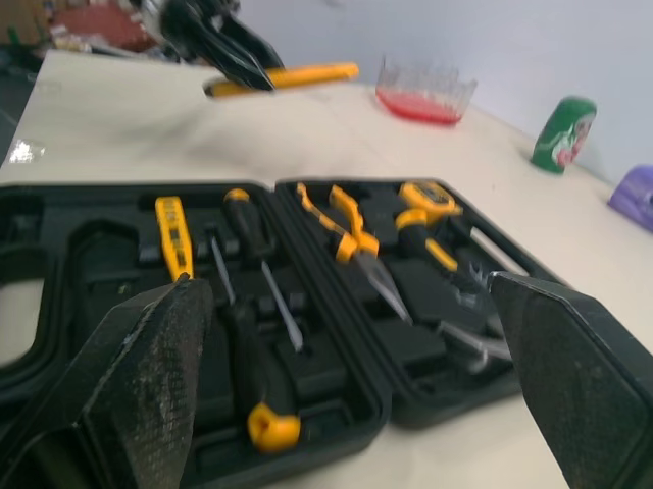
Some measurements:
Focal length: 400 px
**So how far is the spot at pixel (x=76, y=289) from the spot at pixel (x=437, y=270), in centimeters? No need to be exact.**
24 centimeters.

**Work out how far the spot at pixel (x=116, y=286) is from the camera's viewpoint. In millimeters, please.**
242 millimeters.

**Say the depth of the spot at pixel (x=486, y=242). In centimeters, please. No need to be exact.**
36 centimeters.

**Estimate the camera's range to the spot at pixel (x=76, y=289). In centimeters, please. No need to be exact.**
23 centimeters.

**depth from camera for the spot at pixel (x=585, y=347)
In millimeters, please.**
65 millimeters.

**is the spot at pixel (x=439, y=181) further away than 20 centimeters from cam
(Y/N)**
Y.

